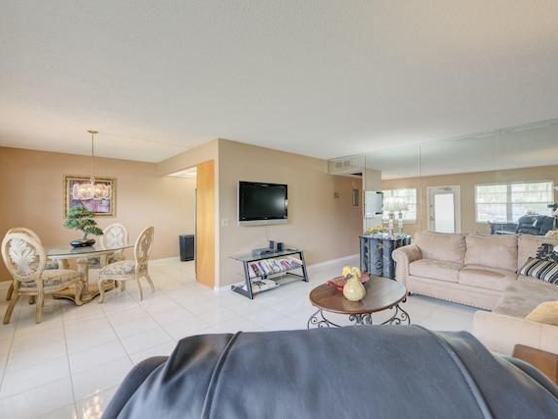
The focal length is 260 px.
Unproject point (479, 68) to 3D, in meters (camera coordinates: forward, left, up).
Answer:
(2.07, -1.66, 1.17)

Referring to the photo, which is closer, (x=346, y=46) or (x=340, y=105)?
(x=346, y=46)

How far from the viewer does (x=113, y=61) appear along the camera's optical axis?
2026 millimetres

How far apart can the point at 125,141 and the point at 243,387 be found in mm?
4868

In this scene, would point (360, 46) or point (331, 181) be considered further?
point (331, 181)

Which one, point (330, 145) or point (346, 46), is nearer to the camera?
point (346, 46)

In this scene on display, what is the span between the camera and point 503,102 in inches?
107

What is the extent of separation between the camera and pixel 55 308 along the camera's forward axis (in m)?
3.53

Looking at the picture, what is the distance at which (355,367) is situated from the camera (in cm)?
36

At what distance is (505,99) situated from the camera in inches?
104

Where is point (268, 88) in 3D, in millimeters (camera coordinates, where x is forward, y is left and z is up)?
(2456, 96, 1151)

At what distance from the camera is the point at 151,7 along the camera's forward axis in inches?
59.2

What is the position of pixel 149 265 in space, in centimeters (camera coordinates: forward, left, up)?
(594, 292, -127)

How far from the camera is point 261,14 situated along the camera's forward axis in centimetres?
154

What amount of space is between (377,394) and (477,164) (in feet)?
17.6

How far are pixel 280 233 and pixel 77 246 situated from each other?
10.4 ft

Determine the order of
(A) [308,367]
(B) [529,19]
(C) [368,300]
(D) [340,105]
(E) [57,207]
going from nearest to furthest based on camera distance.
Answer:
1. (A) [308,367]
2. (B) [529,19]
3. (C) [368,300]
4. (D) [340,105]
5. (E) [57,207]

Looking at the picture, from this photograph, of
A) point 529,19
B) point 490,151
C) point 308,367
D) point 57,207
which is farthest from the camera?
point 57,207

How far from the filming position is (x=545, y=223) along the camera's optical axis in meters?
3.52

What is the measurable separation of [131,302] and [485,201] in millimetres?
5567

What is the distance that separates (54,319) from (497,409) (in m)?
4.25

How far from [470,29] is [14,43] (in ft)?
10.1

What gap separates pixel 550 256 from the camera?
2.85m
